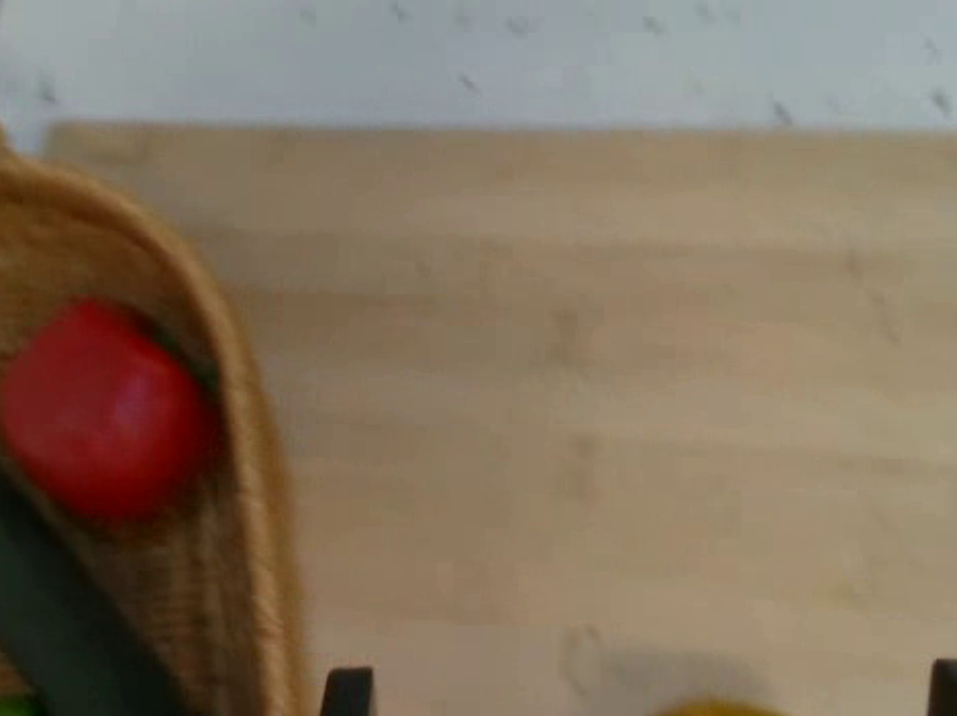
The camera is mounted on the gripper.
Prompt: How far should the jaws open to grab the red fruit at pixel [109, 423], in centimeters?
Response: 7.1 cm

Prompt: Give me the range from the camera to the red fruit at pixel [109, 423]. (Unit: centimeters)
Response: 40.0 cm

